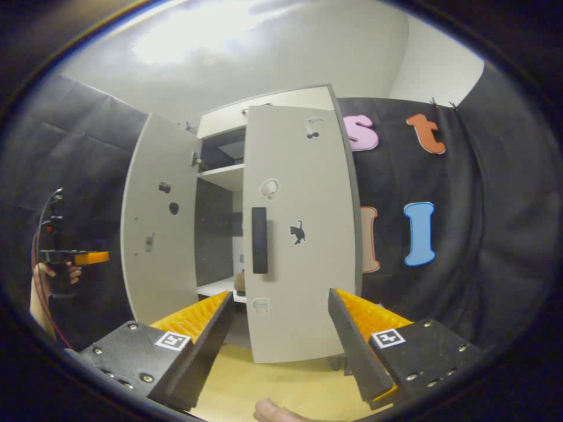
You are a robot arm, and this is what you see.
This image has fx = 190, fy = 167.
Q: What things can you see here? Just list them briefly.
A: Cabinet, gripper fingers, letter shapes, stickers, black sheeting, a hand
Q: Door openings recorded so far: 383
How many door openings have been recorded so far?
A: 383 door openings have been recorded so far.
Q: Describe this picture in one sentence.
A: A fisheye view shows two gripper fingers with yellow-orange pads in front of a pale cabinet with one door open, with black sheeting and colourful letter shapes behind it.
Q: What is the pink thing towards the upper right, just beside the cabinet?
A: It is a pink letter S shape on the black sheeting.
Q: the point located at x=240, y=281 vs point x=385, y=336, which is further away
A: The point located at x=240, y=281.
